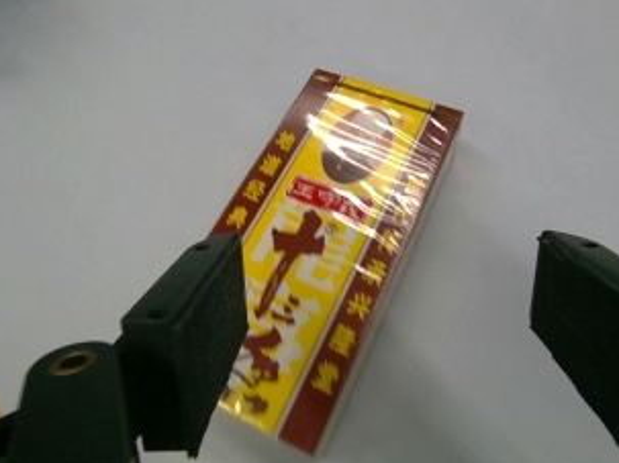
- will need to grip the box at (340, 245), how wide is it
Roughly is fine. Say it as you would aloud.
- Six centimetres.
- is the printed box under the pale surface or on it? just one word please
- on
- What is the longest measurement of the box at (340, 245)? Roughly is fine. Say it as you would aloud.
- Twelve centimetres.
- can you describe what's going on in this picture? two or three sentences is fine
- a shiny yellow and brown box with chinese writing is lying on a plain, pale surface. the black fingers of a gripper show at the left and right edges of the view. nothing else is clearly visible around it.
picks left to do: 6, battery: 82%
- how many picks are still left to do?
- 6 picks left
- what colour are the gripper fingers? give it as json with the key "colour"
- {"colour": "black"}
